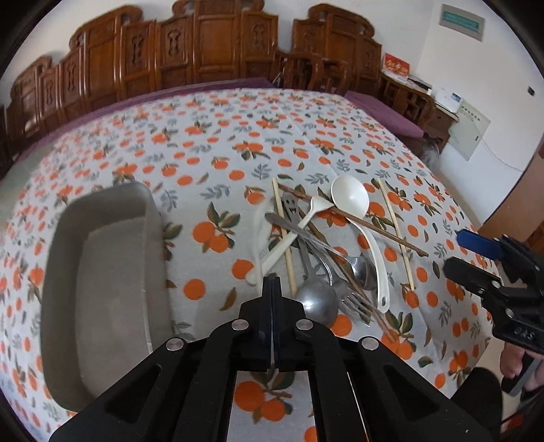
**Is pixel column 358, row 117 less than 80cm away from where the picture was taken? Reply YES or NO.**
YES

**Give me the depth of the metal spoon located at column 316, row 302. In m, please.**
0.167m

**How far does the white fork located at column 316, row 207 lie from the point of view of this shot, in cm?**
24.1cm

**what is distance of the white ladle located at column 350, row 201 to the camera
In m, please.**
0.244m

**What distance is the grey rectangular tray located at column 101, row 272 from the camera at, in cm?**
16.5cm

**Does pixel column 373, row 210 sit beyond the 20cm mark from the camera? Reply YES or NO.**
YES

